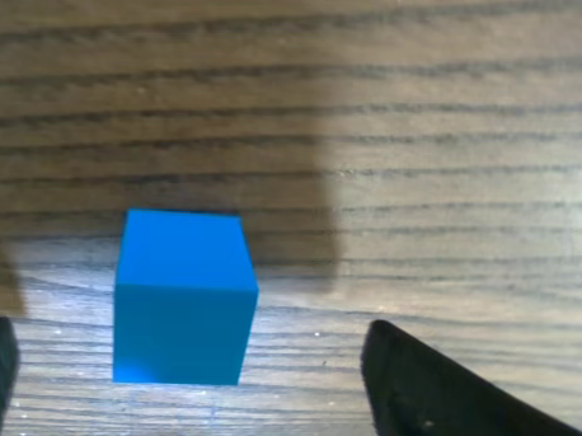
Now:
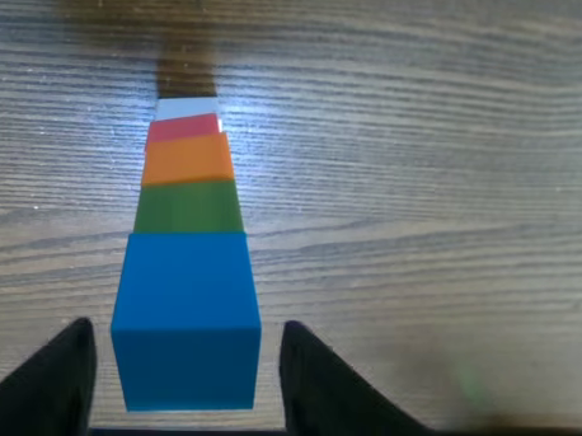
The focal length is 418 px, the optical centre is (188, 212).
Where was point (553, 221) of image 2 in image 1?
out of view
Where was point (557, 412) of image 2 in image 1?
out of view
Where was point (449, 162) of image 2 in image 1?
out of view
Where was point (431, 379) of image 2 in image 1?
out of view
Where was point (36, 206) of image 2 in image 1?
out of view
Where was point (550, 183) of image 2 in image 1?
out of view
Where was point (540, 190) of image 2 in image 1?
out of view
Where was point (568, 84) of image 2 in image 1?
out of view
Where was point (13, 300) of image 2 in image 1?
out of view
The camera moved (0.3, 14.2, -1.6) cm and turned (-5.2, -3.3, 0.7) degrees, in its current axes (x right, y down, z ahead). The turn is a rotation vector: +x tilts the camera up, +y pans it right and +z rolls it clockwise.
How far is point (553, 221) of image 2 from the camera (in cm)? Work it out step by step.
In image 1: out of view, so can't triangulate
Estimated depth ~ 21.8 cm
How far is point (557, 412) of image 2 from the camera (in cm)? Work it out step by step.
In image 1: out of view, so can't triangulate
Estimated depth ~ 31.7 cm
